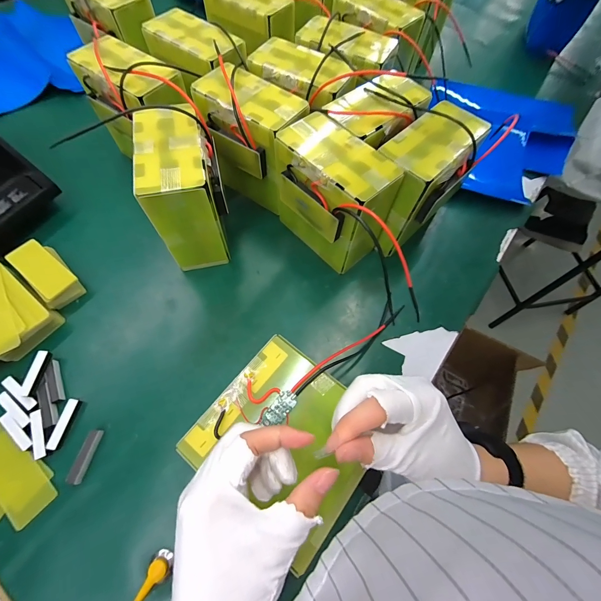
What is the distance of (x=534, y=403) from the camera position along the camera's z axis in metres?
1.053

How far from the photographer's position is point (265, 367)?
0.948 ft

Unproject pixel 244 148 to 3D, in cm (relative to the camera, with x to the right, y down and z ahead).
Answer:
(-7.1, -19.6, 37.3)

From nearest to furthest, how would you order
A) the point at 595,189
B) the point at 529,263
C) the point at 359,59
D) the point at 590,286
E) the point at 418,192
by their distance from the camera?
the point at 418,192 → the point at 359,59 → the point at 595,189 → the point at 590,286 → the point at 529,263

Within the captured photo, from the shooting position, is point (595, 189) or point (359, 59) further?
point (595, 189)

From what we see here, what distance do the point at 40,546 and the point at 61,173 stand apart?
472mm

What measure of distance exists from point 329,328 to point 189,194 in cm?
23.5

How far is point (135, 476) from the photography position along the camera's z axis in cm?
31.8

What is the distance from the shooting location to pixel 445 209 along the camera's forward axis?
1.649 feet

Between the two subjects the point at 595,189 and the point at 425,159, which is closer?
the point at 425,159

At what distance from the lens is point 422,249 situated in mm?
461

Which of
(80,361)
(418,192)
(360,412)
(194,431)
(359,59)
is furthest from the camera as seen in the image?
(359,59)

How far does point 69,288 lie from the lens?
377 millimetres

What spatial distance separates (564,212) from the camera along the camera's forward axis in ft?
3.440

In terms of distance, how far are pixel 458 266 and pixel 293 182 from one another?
0.278 metres

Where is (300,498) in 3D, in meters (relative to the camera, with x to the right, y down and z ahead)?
(0.000, 0.115, 0.169)

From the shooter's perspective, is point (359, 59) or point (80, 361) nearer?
point (80, 361)

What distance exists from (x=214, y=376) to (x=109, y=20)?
57.5 cm

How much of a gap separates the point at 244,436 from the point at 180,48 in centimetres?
50.9

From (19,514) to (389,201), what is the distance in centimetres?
51.2

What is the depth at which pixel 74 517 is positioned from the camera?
29.7 centimetres

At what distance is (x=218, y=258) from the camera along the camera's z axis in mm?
406

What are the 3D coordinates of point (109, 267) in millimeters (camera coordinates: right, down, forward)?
(-276, -48, 420)
